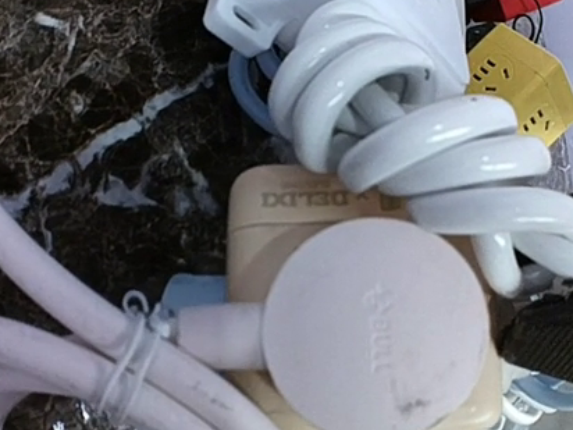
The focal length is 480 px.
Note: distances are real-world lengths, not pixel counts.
Pixel 164,333 from pixel 180,64, distance? -> 4.1 inches
Pixel 73,341 from pixel 566,228, distance? -> 3.2 inches
Pixel 536,63 from pixel 118,34, distance? -> 8.7 inches
Is pixel 164,333 less than 5 inches out from the lens? Write 1 for yes and 0 for no. -> 1
